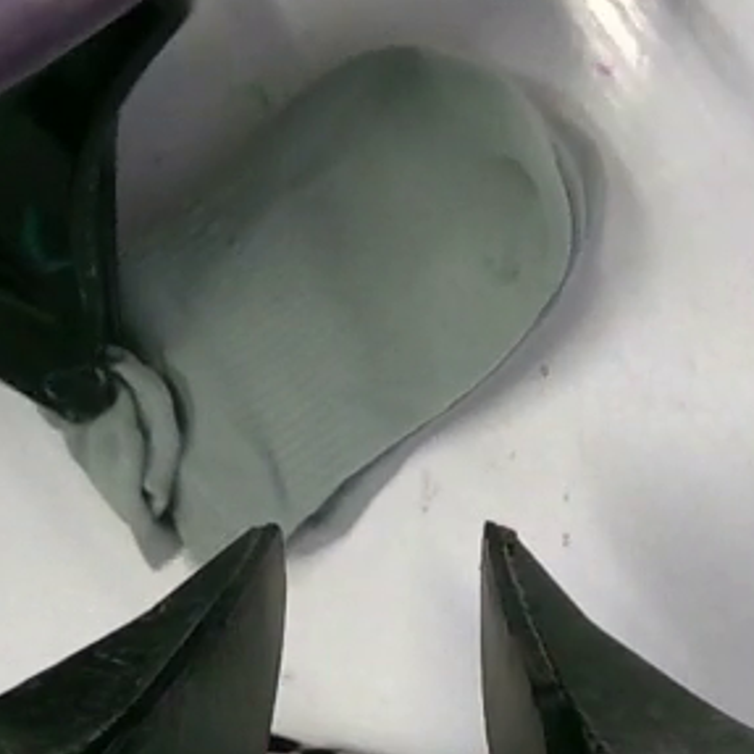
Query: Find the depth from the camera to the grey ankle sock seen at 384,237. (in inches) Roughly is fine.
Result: 9 in
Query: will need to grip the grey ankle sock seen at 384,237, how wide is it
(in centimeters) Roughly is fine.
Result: 8 cm
